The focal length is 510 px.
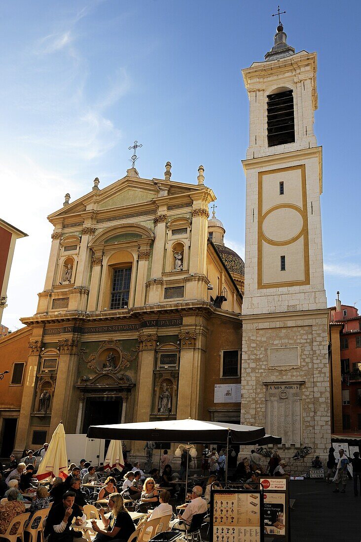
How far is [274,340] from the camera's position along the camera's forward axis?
22078mm

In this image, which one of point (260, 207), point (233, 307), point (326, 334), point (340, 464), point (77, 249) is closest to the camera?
point (340, 464)

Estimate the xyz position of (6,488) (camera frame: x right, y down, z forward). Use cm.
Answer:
(-359, 449, 1054)

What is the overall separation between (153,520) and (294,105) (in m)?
23.8

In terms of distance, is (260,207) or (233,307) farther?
(233,307)

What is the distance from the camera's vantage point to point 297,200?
24.6 meters

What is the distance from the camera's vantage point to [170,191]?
1116 inches

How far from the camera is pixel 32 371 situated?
27500mm

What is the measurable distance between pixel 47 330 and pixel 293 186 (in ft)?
50.1

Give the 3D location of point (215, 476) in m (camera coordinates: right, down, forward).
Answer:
(0.81, 4.71, 11.69)

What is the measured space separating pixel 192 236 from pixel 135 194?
518 centimetres

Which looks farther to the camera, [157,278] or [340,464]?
[157,278]

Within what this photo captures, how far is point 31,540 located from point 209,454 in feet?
46.3

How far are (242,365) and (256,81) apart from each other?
1616 centimetres

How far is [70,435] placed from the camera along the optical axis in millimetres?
21750

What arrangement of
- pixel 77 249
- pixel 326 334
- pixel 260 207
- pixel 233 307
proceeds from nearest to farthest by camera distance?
pixel 326 334 → pixel 260 207 → pixel 77 249 → pixel 233 307

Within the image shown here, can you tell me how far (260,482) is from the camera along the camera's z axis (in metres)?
9.18

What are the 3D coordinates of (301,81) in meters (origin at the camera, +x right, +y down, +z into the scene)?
(6.50, -10.20, 27.36)

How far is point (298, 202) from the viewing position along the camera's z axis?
966 inches

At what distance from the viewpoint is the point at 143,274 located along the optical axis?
27062 mm

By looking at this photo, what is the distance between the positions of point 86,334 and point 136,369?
372 centimetres

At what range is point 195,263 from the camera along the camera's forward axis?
25.9 metres

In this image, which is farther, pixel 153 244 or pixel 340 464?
pixel 153 244
